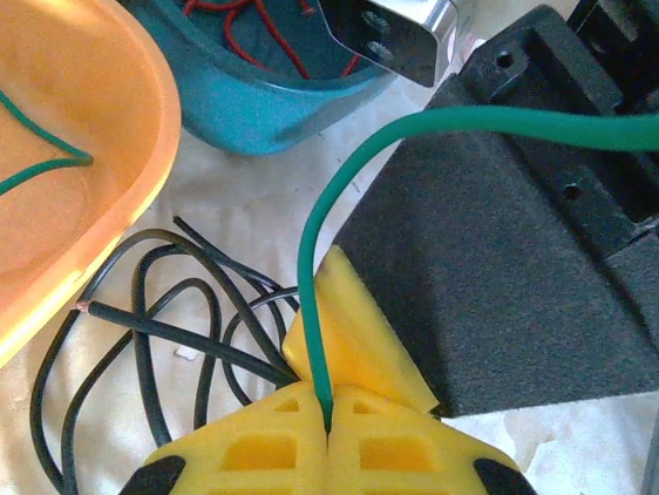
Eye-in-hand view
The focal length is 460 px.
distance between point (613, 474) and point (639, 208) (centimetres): 22.2
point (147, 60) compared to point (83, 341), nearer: point (147, 60)
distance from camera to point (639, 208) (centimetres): 7.5
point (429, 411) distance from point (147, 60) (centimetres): 12.1
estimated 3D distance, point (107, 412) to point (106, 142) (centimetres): 9.7
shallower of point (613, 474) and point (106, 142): point (106, 142)
